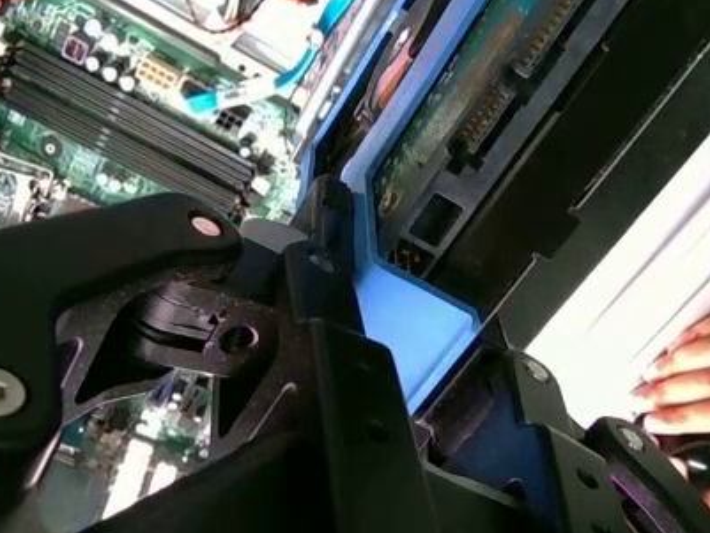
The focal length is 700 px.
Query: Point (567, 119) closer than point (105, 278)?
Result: no
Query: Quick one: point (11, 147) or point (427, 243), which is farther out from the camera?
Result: point (11, 147)
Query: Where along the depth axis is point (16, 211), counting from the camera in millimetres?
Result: approximately 376 mm
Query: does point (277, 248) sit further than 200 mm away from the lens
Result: no
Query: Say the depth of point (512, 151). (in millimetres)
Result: approximately 131 mm
